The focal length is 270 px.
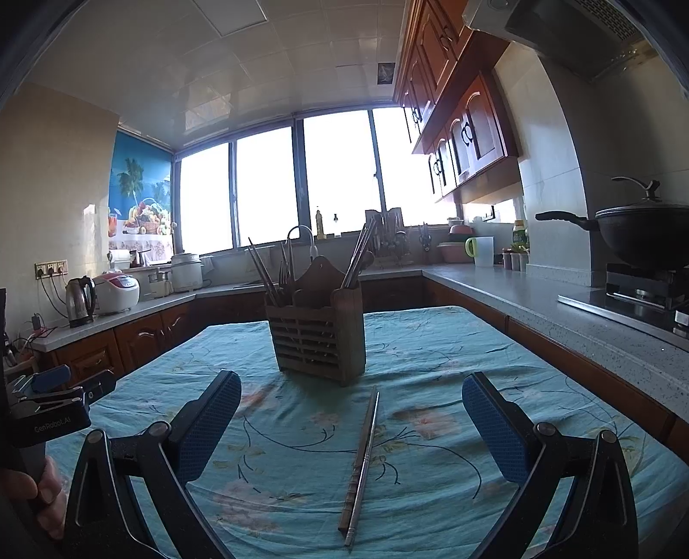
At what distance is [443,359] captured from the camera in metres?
0.396

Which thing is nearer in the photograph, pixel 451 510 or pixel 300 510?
pixel 451 510

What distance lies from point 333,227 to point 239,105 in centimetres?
137.0

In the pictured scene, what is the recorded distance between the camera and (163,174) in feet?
6.690

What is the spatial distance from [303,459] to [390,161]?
7.490 feet

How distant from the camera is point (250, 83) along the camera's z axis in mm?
1484

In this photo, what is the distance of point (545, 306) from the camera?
413 mm

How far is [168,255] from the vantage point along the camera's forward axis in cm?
215.1

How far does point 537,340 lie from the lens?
1.215 feet

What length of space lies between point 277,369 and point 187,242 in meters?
2.424

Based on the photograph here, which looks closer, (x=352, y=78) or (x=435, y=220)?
(x=352, y=78)

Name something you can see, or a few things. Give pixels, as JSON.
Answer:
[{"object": "wok", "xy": [637, 231]}]

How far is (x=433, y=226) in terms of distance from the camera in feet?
6.117

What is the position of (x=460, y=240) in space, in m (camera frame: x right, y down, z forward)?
(0.805, -0.281, 1.726)

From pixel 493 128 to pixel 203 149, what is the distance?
2.536 m

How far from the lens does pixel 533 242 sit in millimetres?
789

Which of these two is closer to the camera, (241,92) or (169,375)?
(169,375)

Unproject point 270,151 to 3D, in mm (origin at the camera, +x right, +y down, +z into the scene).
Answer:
(-680, -1186, 2190)
